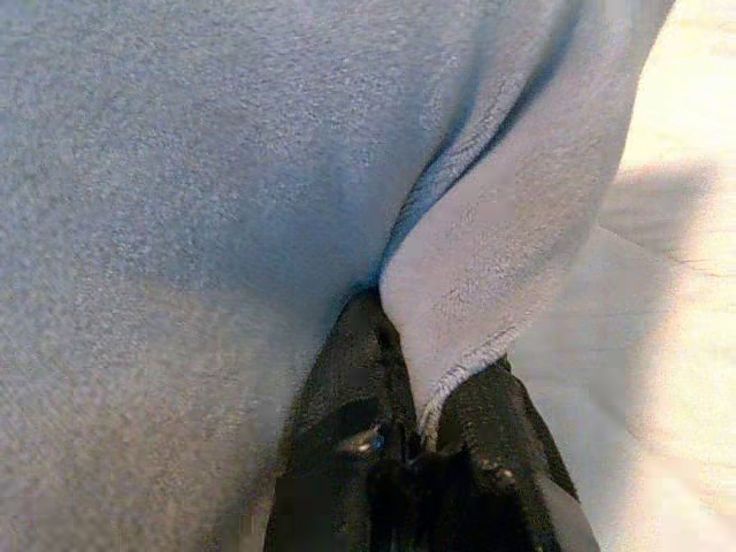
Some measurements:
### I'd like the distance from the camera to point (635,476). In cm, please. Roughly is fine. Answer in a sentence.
Point (635,476) appears at a camera distance of 21 centimeters.

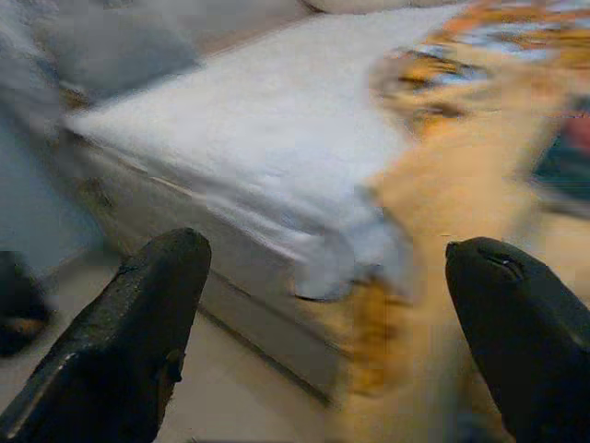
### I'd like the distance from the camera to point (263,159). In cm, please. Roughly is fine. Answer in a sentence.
Point (263,159) appears at a camera distance of 63 centimeters.

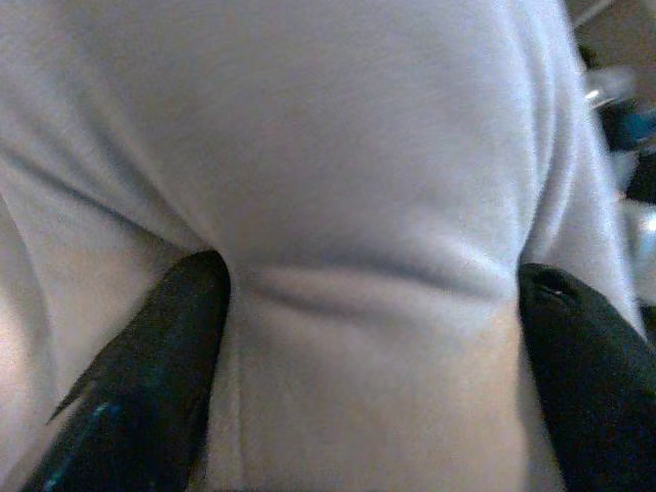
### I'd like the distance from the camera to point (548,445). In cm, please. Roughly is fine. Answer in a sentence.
Point (548,445) appears at a camera distance of 8 centimeters.

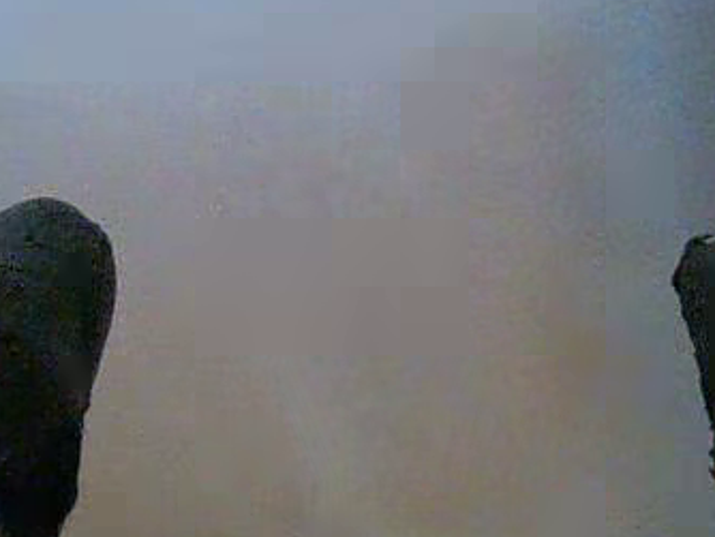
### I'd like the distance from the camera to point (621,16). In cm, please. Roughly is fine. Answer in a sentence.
Point (621,16) appears at a camera distance of 28 centimeters.

